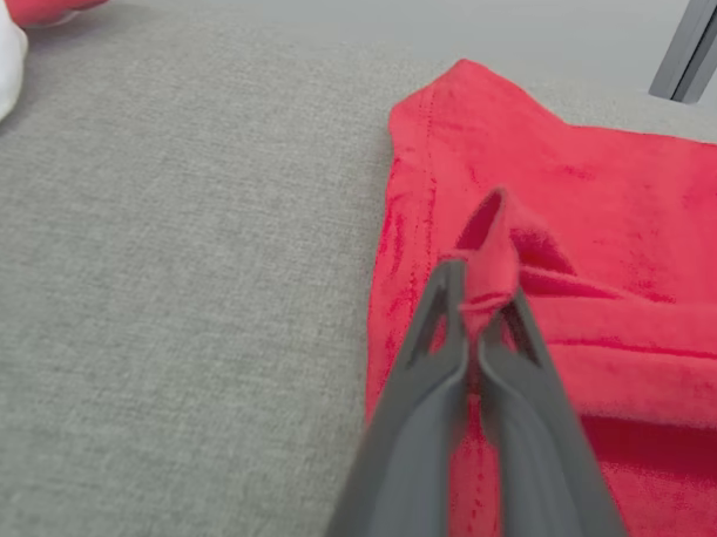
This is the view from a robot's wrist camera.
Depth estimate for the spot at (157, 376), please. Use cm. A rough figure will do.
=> Close to 16 centimetres.
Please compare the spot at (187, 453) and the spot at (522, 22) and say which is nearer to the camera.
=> The spot at (187, 453) is the nearer one.
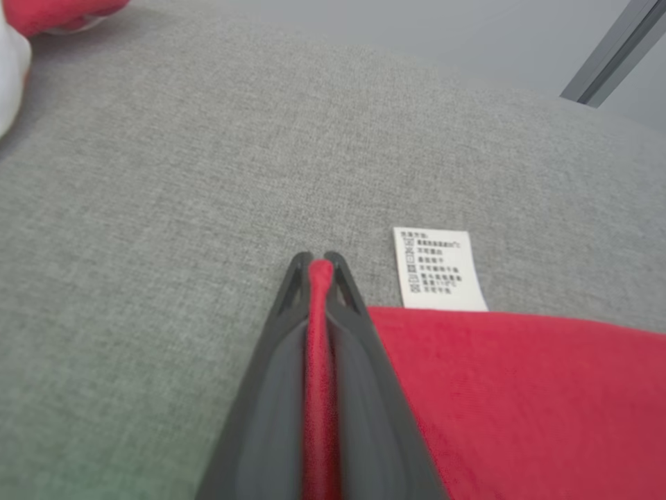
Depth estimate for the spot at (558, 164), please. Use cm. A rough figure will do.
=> Close to 16 centimetres.
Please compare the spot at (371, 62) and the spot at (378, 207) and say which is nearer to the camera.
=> The spot at (378, 207) is the nearer one.
